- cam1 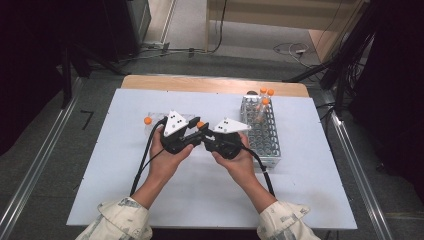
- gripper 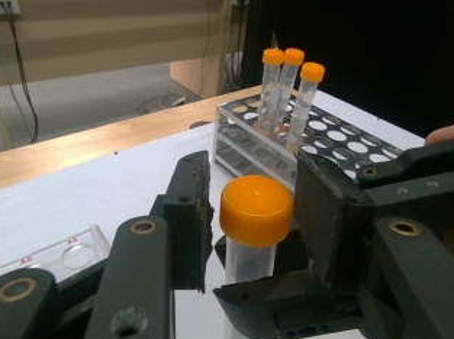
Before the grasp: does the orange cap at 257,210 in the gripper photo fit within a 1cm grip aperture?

no

